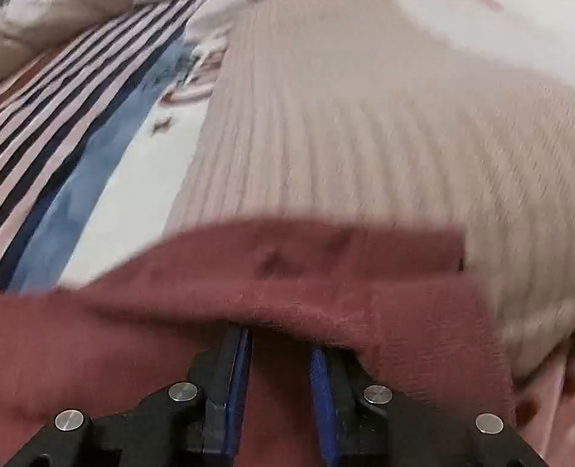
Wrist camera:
**Check which of the surface at (x=17, y=150) and the surface at (x=521, y=351) is farther from the camera.**
the surface at (x=17, y=150)

**Check which of the surface at (x=74, y=218) and the surface at (x=138, y=141) is farther from the camera.**
the surface at (x=138, y=141)

**Check which of the surface at (x=9, y=73) and the surface at (x=572, y=200) is farther from the camera.**
the surface at (x=9, y=73)

